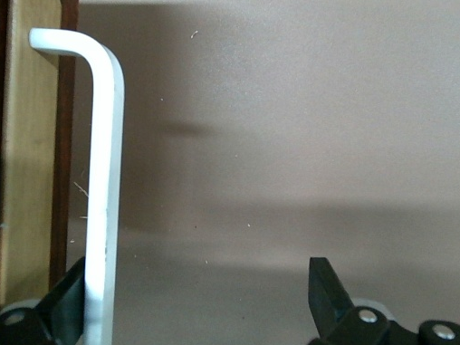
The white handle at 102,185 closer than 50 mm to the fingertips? No.
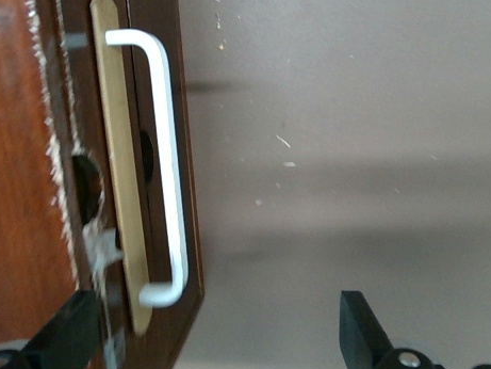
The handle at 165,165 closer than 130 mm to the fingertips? Yes.
